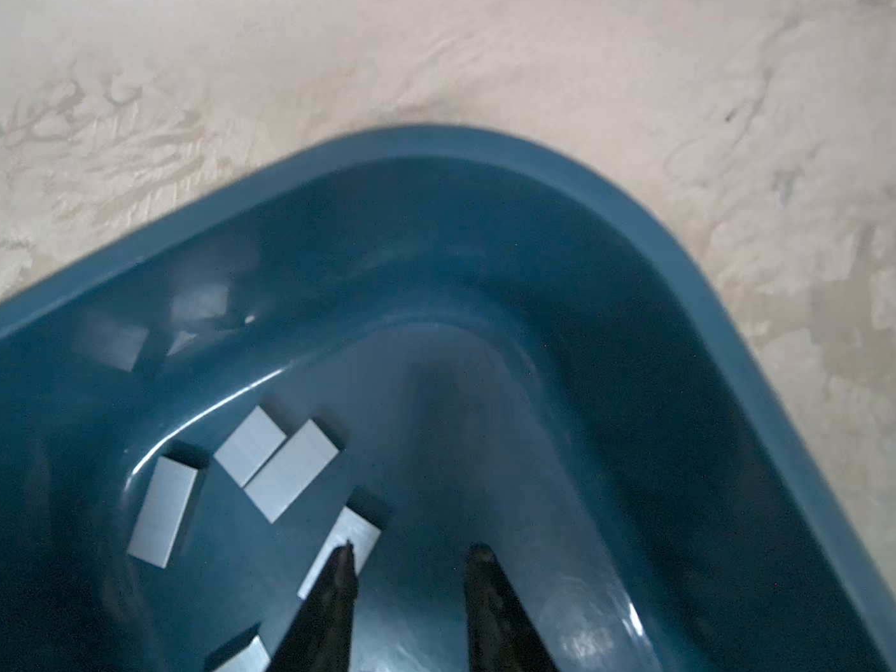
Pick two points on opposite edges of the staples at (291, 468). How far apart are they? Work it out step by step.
Actual size ~ 2.7 cm
Opposite edges: (256, 506), (324, 434)
Apparent size = sqrt((324 - 256)**2 + (506 - 434)**2) = 99 px
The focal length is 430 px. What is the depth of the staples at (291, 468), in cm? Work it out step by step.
Distance = focal length * actual size / apparent size = 430 * 2.7 / 99 = 11.7 cm
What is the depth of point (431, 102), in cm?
14.2
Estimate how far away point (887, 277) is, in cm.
12.9
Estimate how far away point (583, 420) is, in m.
0.115
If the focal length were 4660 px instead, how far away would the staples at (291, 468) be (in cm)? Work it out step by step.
Distance = focal length * actual size / apparent size = 4660 * 2.7 / 99 = 127.1 cm
